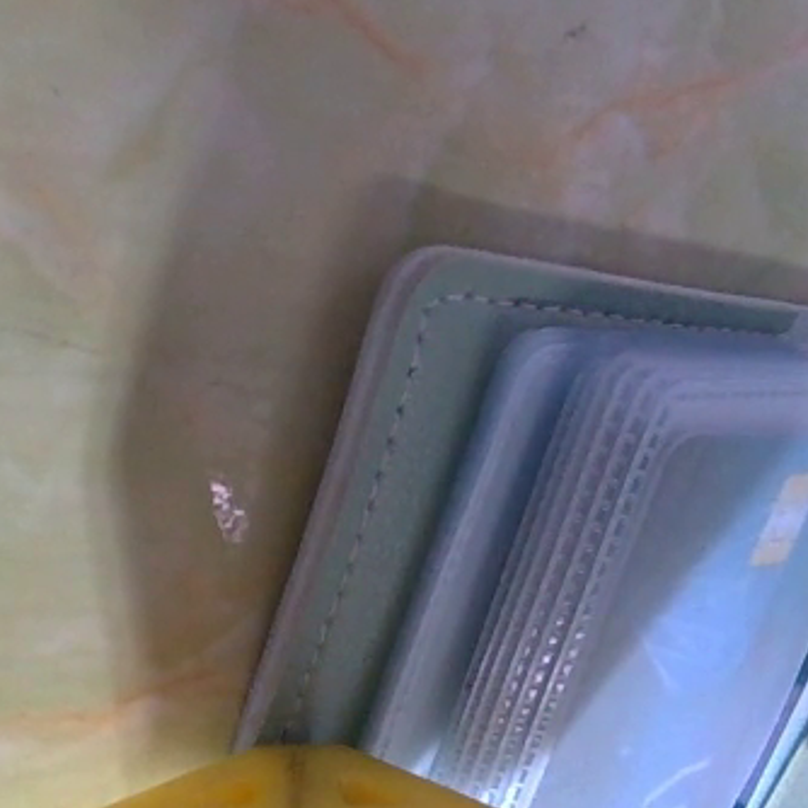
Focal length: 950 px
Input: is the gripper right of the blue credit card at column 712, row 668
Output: no
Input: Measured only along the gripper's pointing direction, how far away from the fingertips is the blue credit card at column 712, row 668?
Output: 1.3cm
